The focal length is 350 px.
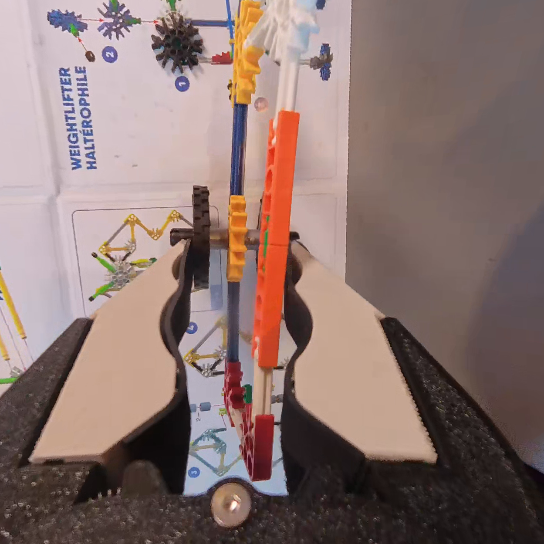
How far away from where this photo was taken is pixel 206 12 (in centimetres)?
16.3

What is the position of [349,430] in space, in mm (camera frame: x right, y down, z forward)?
(14, 31, 68)

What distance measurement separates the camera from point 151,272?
111mm

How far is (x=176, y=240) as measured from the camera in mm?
148

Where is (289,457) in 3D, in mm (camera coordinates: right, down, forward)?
(8, 109, 202)

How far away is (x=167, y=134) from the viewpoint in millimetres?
167

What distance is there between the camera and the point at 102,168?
162 mm

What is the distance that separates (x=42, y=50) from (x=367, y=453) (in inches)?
7.71

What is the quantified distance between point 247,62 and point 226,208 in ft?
0.215

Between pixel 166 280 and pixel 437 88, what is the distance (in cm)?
17.6

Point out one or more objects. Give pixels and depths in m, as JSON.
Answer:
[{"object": "instruction sheet", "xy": [41, 159], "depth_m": 0.155}, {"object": "desk", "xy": [480, 136], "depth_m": 0.204}]

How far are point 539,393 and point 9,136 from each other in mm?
336

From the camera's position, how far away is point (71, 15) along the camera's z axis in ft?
0.492

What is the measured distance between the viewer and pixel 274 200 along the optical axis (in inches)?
4.00

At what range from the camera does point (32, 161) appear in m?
0.154
